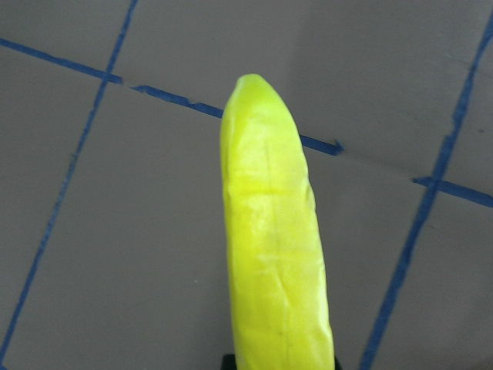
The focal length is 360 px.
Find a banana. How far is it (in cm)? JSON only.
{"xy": [276, 266], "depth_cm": 13.6}
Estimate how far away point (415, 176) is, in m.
0.328
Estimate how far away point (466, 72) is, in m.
0.324
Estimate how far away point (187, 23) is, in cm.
42.5
